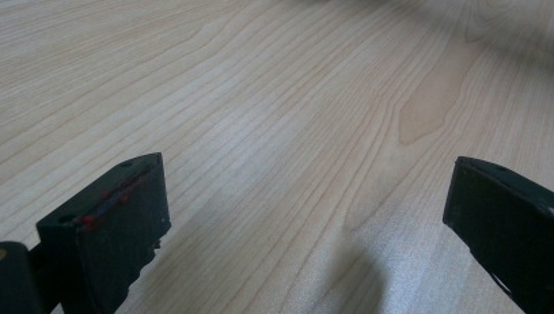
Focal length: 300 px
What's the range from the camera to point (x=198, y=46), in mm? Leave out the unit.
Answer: 165
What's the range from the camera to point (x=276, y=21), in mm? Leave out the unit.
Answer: 191
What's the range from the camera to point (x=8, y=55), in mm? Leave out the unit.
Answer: 140
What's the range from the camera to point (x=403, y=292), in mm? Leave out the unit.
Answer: 106
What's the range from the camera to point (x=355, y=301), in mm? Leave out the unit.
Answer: 102
